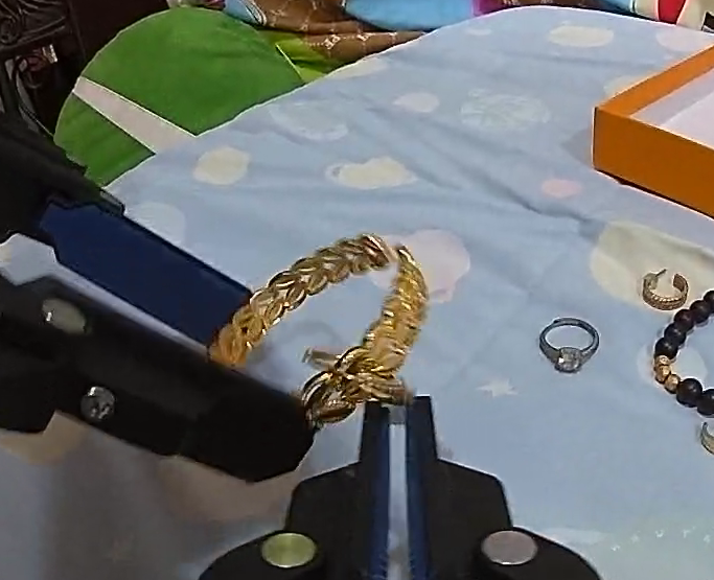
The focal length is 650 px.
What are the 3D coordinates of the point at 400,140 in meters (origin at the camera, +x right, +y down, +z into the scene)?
(0.023, -0.081, 0.343)

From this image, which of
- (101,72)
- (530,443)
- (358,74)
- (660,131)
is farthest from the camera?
(101,72)

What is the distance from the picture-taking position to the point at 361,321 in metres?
0.236

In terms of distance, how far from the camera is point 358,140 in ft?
1.148

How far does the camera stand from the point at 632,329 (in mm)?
208

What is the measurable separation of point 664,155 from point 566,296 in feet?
0.286

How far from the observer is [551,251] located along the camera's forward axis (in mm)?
249

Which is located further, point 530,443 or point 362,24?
point 362,24

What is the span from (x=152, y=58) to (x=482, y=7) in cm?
35.9

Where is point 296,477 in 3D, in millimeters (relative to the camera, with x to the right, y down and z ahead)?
(-18, 55, 185)

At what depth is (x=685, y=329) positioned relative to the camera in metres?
0.199

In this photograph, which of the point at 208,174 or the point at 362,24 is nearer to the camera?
the point at 208,174

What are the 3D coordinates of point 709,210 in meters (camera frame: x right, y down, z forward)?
(0.151, -0.033, 0.247)

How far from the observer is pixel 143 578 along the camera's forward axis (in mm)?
164

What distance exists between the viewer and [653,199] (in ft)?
0.873

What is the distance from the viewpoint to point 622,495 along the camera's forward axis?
16.0 centimetres

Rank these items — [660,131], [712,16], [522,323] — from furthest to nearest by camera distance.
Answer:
[712,16] → [660,131] → [522,323]

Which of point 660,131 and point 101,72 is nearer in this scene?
point 660,131

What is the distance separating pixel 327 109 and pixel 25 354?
0.334 m

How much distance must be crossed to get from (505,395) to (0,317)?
0.515 ft

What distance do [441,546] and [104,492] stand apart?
14.5 centimetres

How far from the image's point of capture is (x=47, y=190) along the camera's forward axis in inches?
5.65

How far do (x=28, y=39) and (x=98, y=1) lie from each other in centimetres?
10.2
